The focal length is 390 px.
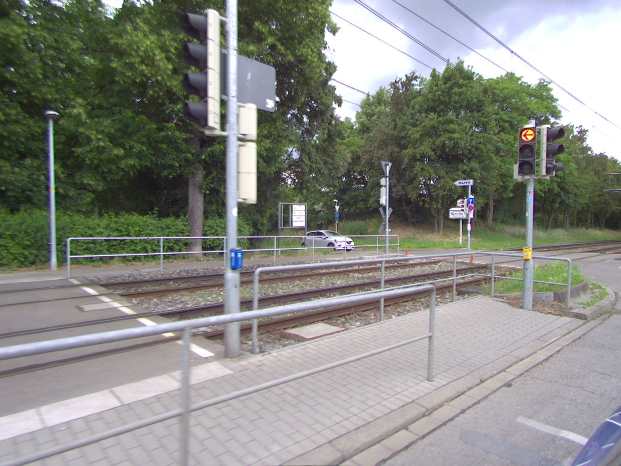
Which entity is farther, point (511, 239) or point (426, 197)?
point (426, 197)

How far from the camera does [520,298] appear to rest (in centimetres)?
741

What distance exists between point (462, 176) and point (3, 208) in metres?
28.1

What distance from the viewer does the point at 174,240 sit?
44.2 feet

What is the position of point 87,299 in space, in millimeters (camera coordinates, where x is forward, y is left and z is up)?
(6811, 3943, -1124)

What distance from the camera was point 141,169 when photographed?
15293mm

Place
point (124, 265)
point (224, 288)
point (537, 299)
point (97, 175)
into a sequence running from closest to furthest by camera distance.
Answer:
point (537, 299) → point (224, 288) → point (124, 265) → point (97, 175)

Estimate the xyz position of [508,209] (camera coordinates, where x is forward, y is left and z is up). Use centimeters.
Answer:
(4142, -2124, 247)

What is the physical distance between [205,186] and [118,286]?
5.86 meters

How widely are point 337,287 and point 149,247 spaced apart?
7.04 m

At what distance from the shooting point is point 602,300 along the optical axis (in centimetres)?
750

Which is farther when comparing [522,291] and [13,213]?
[13,213]

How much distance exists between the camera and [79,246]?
37.6 ft

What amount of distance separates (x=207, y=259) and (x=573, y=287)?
35.4 ft

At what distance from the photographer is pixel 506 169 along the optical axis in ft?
103

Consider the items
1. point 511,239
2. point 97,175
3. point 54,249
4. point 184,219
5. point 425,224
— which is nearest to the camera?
point 54,249

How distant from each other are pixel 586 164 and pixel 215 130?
184 ft

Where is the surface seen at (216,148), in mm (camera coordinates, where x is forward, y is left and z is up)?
(13471, 3292, 2846)

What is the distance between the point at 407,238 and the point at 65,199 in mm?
25854

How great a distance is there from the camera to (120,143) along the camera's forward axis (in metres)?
12.6

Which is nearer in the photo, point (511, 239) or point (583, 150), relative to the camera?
point (511, 239)

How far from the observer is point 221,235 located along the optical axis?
14630mm

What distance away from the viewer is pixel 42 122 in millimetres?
10579
